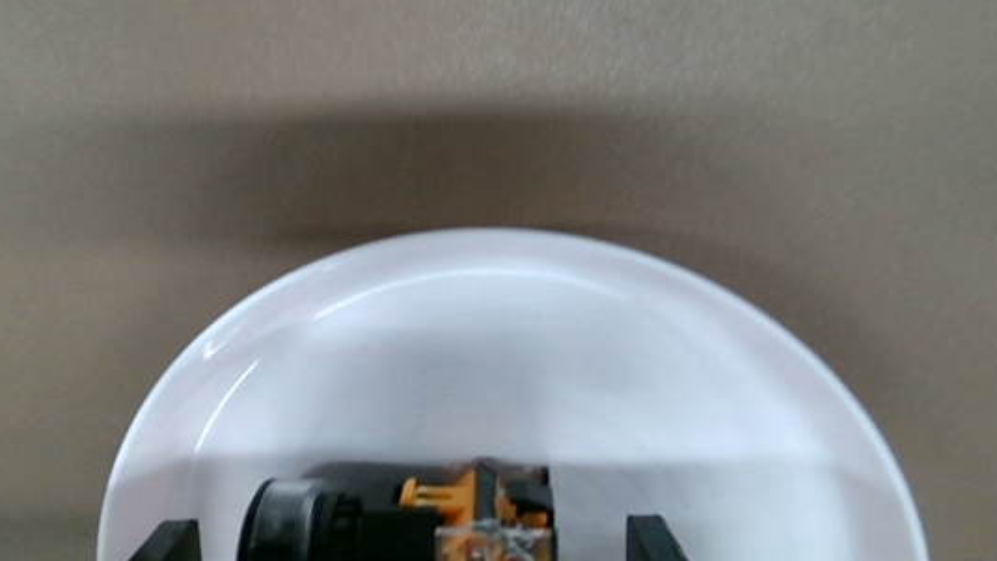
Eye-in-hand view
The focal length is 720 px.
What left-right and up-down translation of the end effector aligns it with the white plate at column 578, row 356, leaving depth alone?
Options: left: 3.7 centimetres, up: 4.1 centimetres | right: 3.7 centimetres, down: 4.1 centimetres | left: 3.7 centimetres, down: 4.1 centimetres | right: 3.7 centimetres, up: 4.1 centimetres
right: 3.7 centimetres, up: 4.1 centimetres
